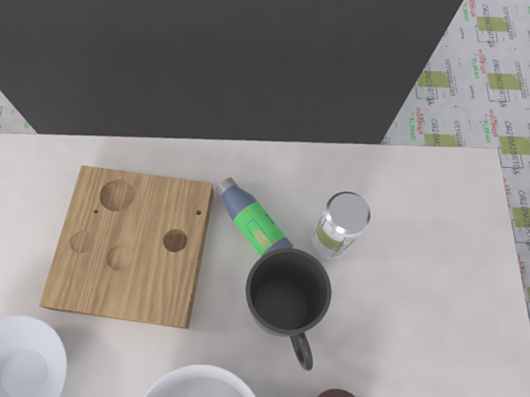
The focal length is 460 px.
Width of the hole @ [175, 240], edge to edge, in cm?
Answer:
3
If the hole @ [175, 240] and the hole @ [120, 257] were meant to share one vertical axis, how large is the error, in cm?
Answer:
7
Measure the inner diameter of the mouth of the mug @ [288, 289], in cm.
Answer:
9
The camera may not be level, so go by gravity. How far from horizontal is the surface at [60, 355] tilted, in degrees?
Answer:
50
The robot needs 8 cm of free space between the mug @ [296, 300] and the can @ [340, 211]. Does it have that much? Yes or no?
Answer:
No.
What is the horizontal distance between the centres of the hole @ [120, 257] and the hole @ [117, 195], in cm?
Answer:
9
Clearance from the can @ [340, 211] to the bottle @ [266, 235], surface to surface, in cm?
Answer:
3
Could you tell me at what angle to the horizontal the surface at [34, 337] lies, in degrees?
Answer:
50
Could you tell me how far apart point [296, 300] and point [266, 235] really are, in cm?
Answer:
10
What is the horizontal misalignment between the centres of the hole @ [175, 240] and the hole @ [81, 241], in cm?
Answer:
12
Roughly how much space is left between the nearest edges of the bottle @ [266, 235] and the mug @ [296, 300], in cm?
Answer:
1
